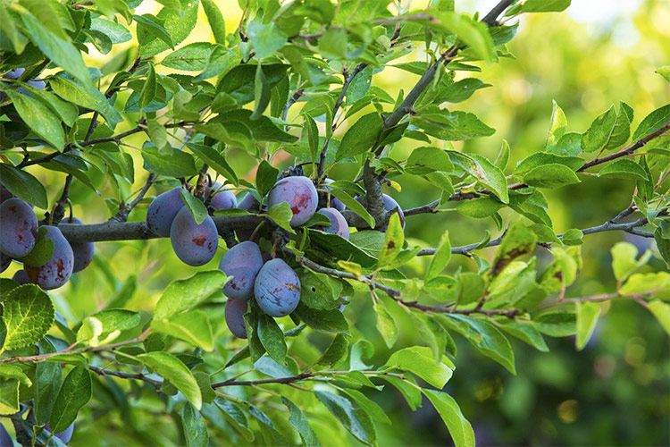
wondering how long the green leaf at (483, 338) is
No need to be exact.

2 inches.

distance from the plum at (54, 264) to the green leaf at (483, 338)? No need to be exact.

13 inches.

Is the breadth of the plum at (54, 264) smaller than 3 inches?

Yep.

